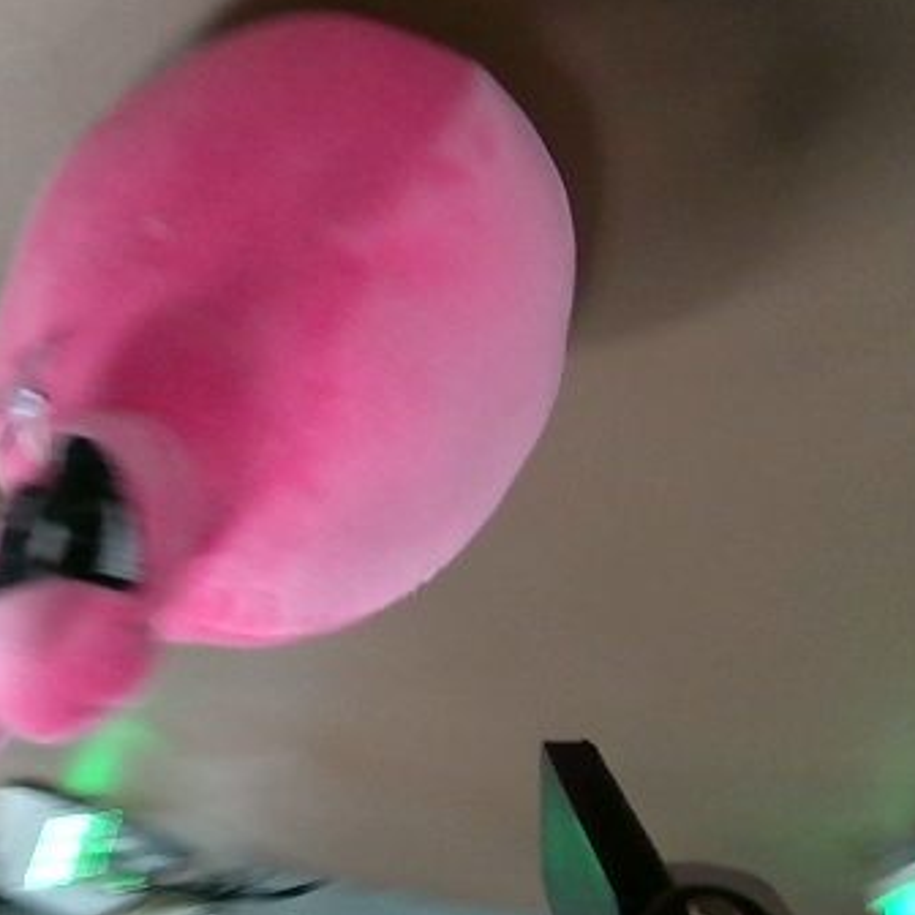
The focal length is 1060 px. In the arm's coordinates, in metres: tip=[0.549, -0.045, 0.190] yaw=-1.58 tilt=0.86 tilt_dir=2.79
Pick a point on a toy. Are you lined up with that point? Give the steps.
Toy: at (284, 333)
Where the gripper would land, going straight down: (431, 283)
Error right in the picture ≈ -0.025 m
Error up in the picture ≈ 0.000 m
Picture right, in the arm's axes = (cos(yaw), sin(yaw)) = (cos(-1.58), sin(-1.58)) = (-0.009, -1.000)
Picture up, in the arm's axes = (-sin(yaw), cos(yaw)) = (1.000, -0.009)
Move = error right · picture right + error up · picture up = -0.025 · (-0.009, -1.000) + 0.000 · (1.000, -0.009) = (0.000, 0.025) m
New position = tip + move = (0.549, -0.045) + (0.000, 0.025) = (0.549, -0.020) m
Distance to move = √(0.000² + 0.025²) = 0.025 m
Lined up (within 0.02 m)? 0.025 ≥ 0.02, so no
